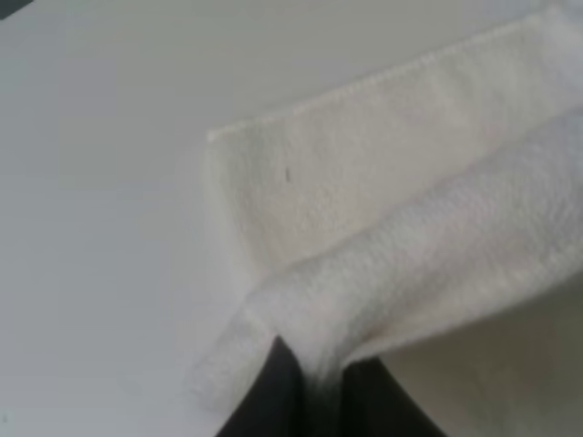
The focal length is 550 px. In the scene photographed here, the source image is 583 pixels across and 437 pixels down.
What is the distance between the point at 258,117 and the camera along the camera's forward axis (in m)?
0.26

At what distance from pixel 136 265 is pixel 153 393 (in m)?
0.05

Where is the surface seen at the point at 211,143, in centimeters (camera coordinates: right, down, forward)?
(-3.6, -3.3, 25.3)

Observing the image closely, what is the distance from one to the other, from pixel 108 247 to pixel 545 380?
0.18m

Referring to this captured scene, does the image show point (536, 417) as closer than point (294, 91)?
Yes

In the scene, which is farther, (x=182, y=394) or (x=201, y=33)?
(x=201, y=33)

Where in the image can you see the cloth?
(383, 237)

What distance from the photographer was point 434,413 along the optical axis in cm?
20.1

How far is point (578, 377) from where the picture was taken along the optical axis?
0.20m

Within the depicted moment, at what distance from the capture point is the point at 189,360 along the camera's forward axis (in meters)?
0.22

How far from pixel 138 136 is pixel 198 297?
0.284 ft

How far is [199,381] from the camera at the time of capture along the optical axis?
0.21m

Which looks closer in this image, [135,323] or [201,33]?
[135,323]

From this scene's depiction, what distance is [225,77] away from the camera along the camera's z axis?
26.8cm

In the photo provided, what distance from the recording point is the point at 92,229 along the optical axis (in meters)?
0.25

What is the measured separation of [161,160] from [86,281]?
6.3 centimetres

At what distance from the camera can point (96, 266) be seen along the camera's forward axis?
0.783 ft

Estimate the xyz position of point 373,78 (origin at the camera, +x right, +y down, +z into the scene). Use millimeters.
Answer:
(38, -63, 254)
